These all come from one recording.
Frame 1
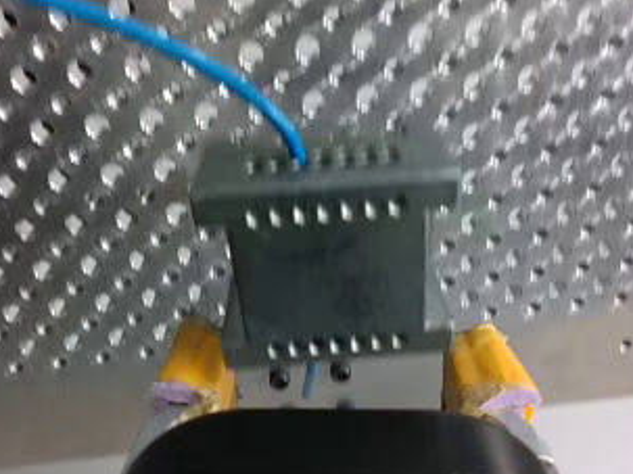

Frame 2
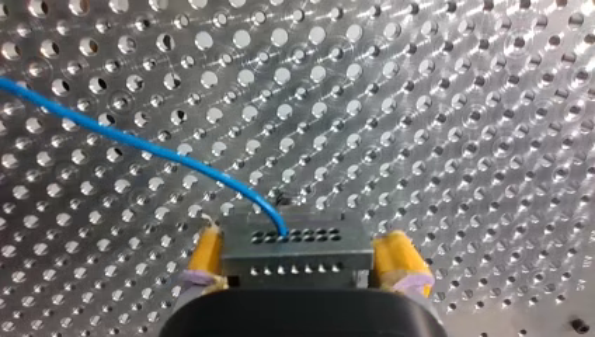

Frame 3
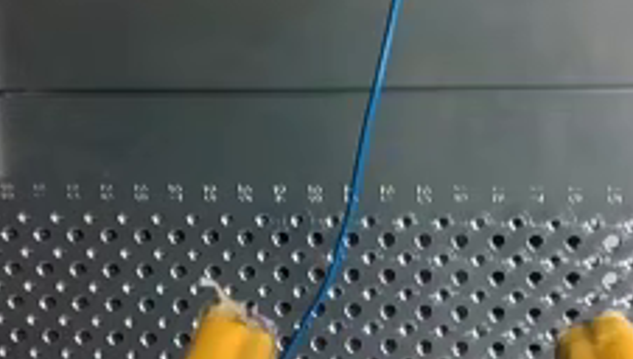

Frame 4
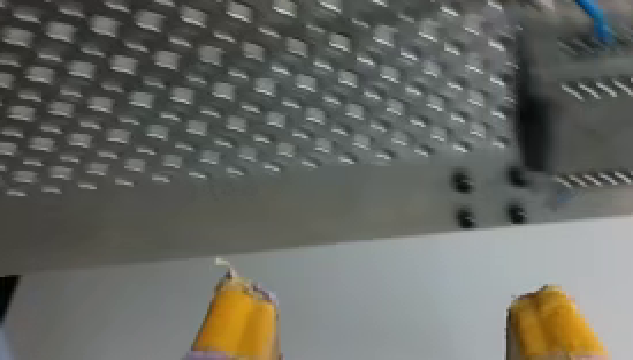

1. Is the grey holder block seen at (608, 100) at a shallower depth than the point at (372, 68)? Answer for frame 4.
Yes
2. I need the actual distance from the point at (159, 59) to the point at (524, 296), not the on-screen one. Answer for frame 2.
About 29.1 centimeters
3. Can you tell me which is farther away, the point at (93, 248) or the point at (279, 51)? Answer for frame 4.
The point at (93, 248)
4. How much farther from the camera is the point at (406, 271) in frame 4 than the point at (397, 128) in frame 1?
61.1 centimeters
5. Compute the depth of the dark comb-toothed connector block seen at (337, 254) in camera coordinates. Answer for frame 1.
About 10.4 centimeters
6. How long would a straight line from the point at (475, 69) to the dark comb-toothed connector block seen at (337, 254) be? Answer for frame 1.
About 15.2 centimeters
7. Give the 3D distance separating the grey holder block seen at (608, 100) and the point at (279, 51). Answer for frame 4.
About 18.3 centimeters
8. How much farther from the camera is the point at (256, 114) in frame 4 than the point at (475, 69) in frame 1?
11.5 centimeters
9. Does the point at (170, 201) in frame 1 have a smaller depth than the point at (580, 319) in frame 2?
Yes
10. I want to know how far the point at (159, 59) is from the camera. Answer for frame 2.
About 22.7 centimeters
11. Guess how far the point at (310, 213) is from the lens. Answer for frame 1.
About 10.0 centimeters
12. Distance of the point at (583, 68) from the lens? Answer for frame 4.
About 16.2 centimeters
